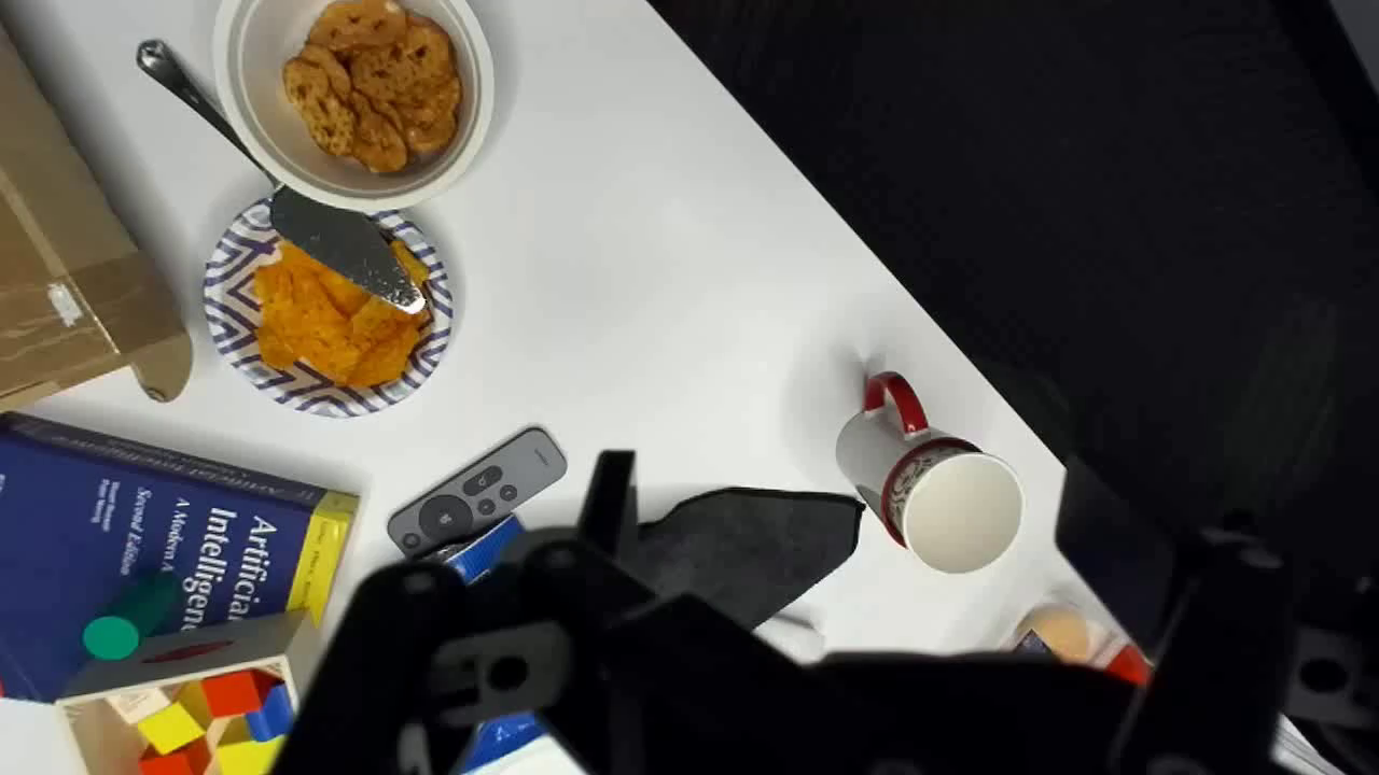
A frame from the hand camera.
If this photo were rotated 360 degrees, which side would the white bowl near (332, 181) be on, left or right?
left
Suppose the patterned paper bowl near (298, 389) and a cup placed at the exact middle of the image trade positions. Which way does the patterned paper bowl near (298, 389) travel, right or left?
right
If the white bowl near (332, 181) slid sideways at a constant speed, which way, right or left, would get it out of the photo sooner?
left
